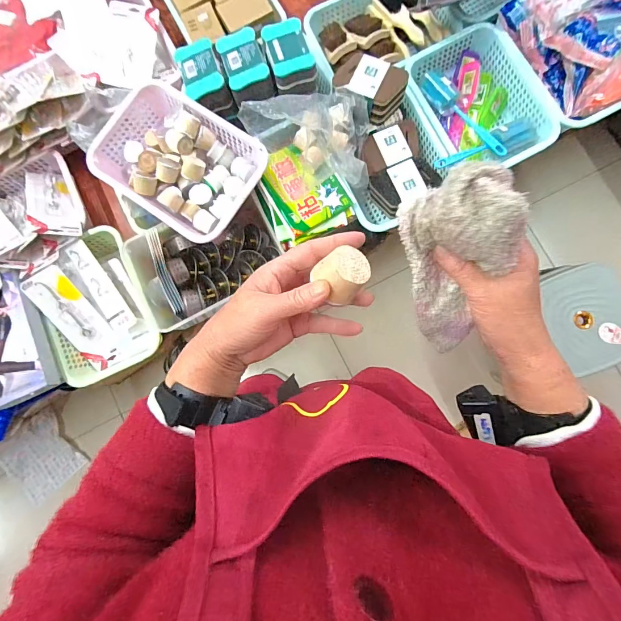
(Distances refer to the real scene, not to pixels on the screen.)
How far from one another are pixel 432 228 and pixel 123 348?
738 millimetres

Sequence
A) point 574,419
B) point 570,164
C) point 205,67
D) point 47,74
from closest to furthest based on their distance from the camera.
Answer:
1. point 574,419
2. point 205,67
3. point 47,74
4. point 570,164

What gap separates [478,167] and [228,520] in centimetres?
27.9

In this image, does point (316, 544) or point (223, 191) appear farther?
point (223, 191)

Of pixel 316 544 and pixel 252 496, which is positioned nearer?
pixel 316 544

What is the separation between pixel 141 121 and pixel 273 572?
2.720 ft

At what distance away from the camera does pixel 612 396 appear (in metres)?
1.246

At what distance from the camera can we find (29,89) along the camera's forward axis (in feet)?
2.742

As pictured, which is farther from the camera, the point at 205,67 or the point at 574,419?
the point at 205,67

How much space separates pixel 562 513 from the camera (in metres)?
0.185

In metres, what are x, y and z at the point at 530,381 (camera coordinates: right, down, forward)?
(0.178, 0.057, 0.290)

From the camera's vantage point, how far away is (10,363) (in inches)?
28.24

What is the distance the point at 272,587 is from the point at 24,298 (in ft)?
2.674

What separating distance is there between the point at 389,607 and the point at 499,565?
0.184 ft

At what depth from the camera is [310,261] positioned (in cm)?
29.9

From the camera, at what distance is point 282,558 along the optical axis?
173mm

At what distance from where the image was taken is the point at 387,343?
1.293 meters

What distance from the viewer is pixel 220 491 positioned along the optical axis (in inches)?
8.24

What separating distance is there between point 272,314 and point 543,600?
21.8 cm

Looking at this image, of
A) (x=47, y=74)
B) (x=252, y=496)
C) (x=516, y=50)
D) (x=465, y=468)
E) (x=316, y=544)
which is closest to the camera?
(x=316, y=544)

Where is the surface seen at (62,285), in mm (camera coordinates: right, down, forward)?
(-516, -51, 746)

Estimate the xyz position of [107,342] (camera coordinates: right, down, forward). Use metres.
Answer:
(-0.446, 0.071, 0.790)

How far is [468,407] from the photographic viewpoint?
32.4 cm
